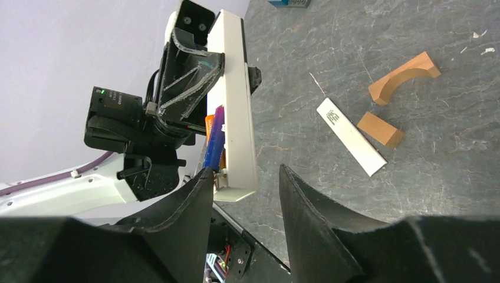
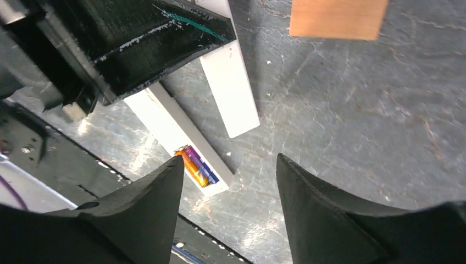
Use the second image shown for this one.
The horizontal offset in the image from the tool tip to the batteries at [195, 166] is thirty-three millimetres left.
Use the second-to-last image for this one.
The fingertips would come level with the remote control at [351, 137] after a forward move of one hundred sixty-two millimetres.
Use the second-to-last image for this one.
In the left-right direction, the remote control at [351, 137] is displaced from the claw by one hundred fifty-four millimetres right.
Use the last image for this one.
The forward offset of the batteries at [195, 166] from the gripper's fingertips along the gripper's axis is thirty-six millimetres.
